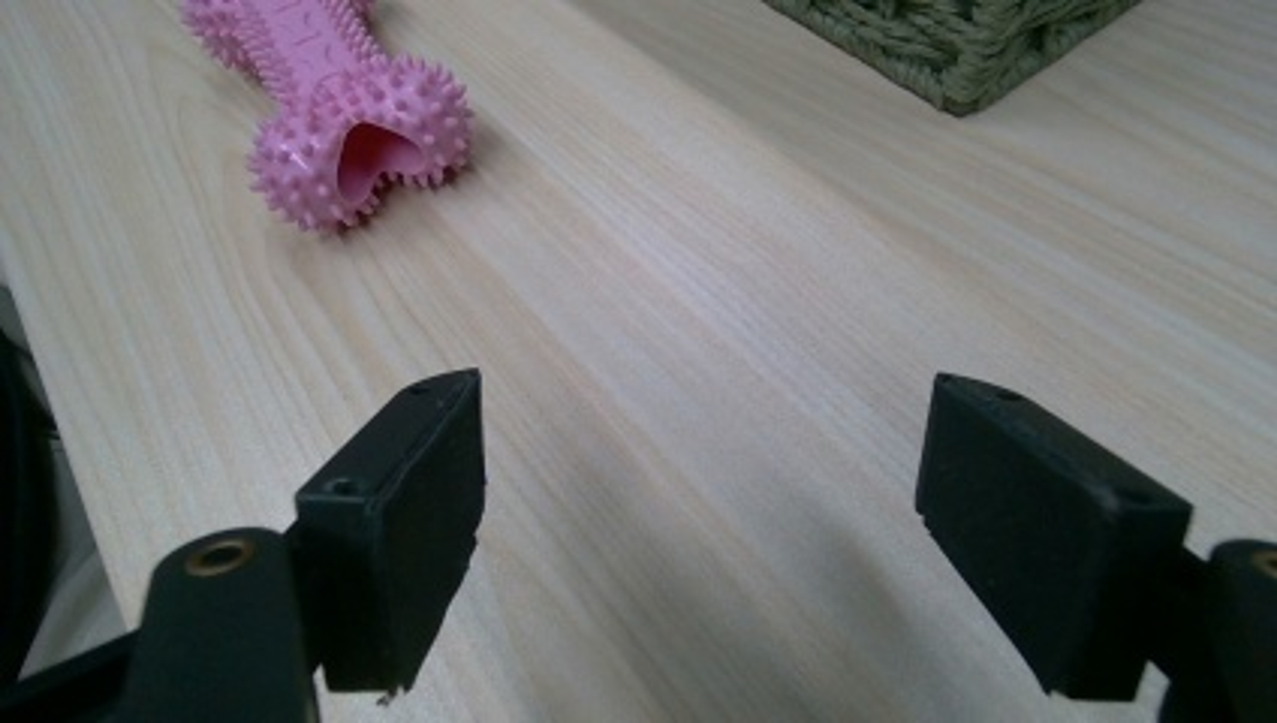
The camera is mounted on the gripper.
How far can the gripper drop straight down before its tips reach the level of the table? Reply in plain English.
The tool tip's height over the table is 28 millimetres.

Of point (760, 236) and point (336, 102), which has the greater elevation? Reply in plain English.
The one that's higher is point (336, 102).

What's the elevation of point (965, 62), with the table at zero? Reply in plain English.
Relative to the table, the height of point (965, 62) is 16 millimetres.

